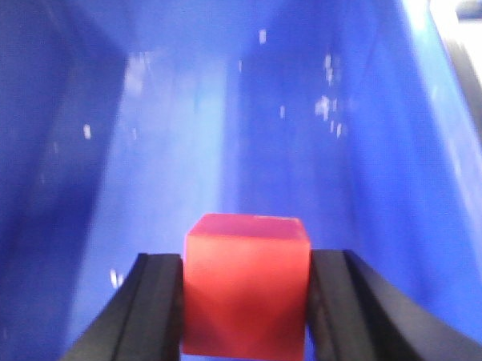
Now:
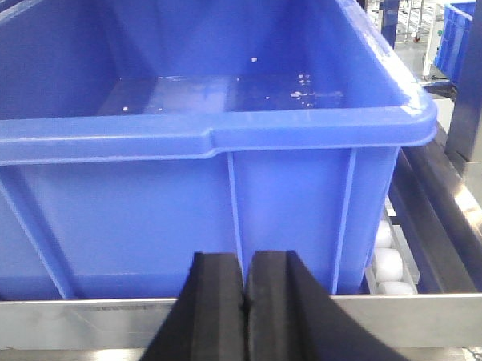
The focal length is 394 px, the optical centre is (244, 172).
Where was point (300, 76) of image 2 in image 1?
[327, 62]
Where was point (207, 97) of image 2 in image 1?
[199, 107]
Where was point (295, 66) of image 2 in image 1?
[321, 45]
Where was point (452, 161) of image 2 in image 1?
out of view
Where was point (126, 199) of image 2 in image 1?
out of view
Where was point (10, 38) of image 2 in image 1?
out of view
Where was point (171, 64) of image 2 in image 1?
[145, 42]
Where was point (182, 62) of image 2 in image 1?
[160, 40]
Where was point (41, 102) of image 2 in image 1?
out of view
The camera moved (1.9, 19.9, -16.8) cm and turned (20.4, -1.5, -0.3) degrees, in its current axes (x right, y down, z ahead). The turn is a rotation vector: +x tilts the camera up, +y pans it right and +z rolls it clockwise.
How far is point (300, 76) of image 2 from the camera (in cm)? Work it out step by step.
In image 1: (327, 62)
Lens distortion: small
Corrected for the turn = (327, 62) rotated by (-20.4, 1.5, 0.3) degrees = (335, 205)
Disparity in y = 205 - 76 = 129 px
Pixels from centre = 205 - 172 = 33 px
Depth = (focal length * move down - pixels from centre * move ahead) / disparity = (394 * 19.9 - 33 * (-16.8)) / 129 = (7840.6 - (-554.4)) / 129 = 8395 / 129 = 65.1 cm
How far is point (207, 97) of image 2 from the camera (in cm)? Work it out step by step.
In image 1: (199, 107)
Lens distortion: small
Corrected for the turn = (199, 107) rotated by (-20.4, 1.5, 0.3) degrees = (209, 249)
Disparity in y = 249 - 97 = 152 px
Pixels from centre = 249 - 172 = 77 px
Depth = (focal length * move down - pixels from centre * move ahead) / disparity = (394 * 19.9 - 77 * (-16.8)) / 152 = (7840.6 - (-1293.6)) / 152 = 9134.2 / 152 = 60.1 cm
